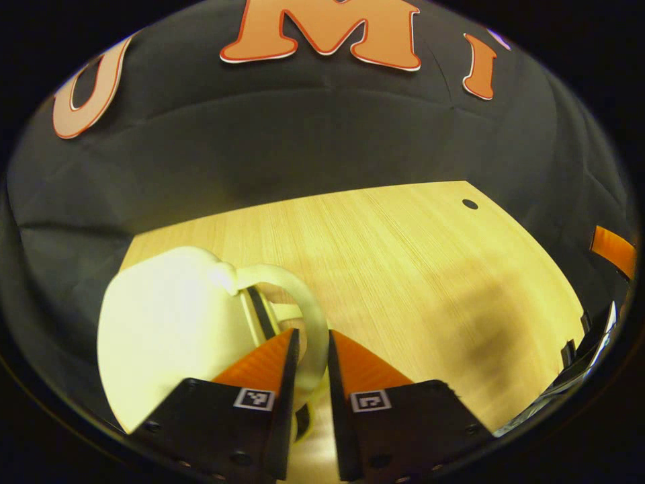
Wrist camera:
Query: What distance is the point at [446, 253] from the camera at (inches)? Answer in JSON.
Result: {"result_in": 13.8}
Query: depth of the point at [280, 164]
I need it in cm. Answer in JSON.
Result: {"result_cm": 36.8}
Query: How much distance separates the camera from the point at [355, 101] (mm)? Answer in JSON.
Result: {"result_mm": 293}
